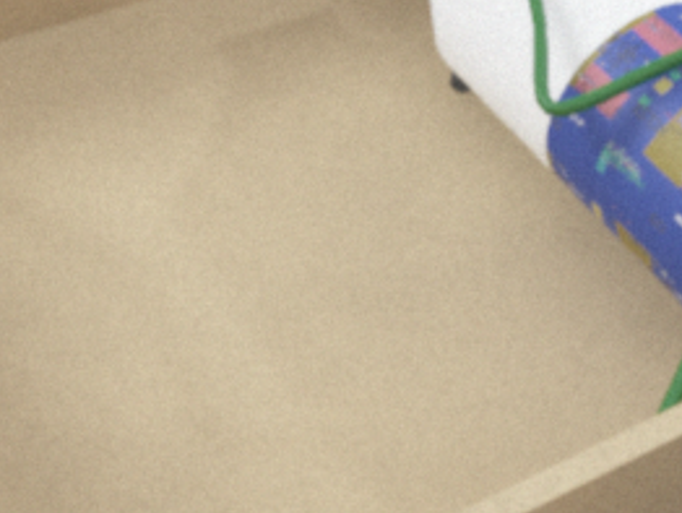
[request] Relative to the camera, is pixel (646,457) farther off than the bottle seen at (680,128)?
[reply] No.
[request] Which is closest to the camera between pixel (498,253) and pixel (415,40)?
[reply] Pixel (498,253).
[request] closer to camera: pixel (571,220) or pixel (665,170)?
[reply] Pixel (665,170).
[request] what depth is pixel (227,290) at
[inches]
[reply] 21.7 inches.
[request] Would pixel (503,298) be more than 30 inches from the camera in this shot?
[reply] No.
